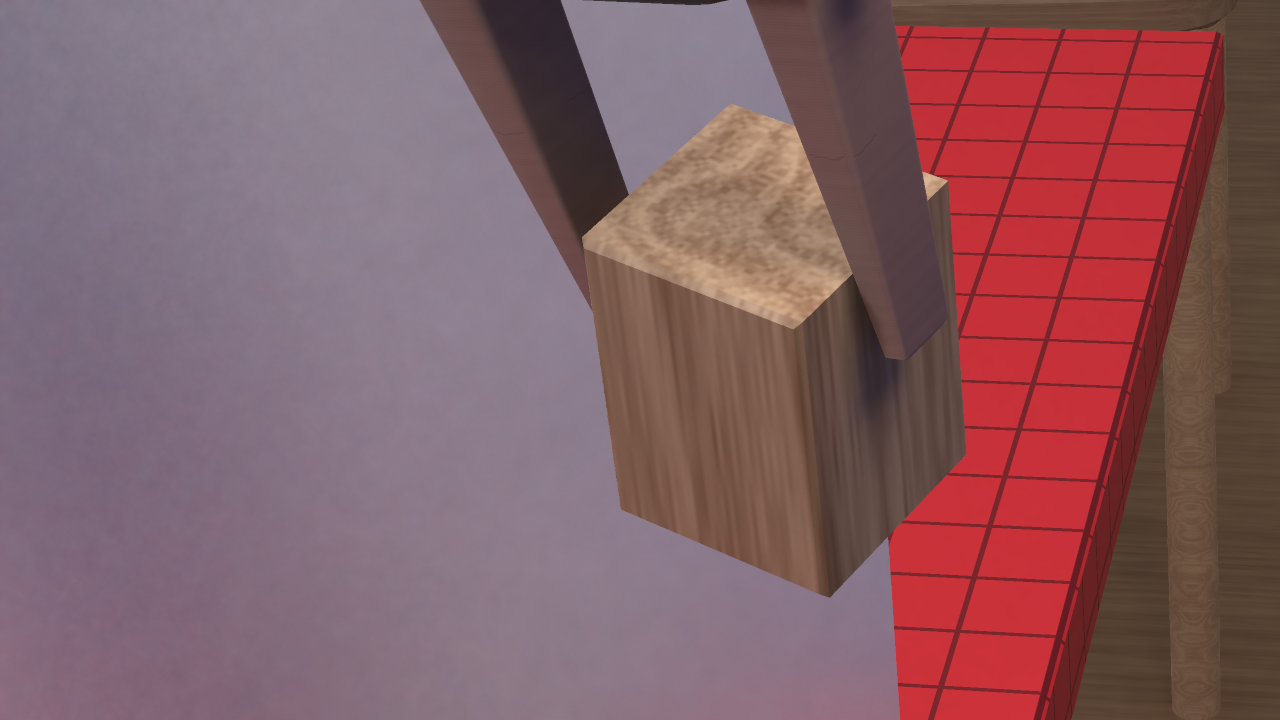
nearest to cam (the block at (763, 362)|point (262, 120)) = The block at (763, 362)
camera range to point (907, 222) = 25 in
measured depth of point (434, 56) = 31 in
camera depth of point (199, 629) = 32 in
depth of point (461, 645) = 34 in
